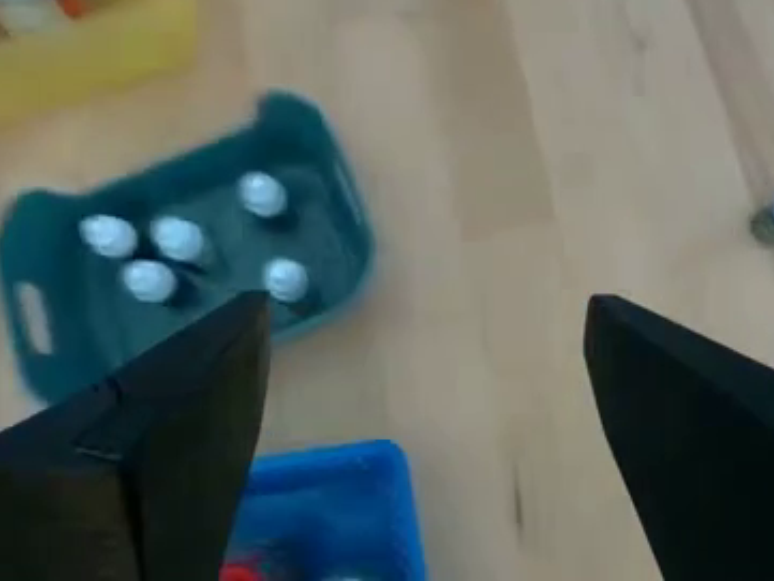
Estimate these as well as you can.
**Question:** Where would the blue tray at (x=82, y=326) land, bottom or top, once the image is given a quarter-turn counterclockwise?
**Answer:** bottom

**Question:** After a vertical flip of this frame, where would the blue tray at (x=82, y=326) appear: right or left?
**Answer:** left

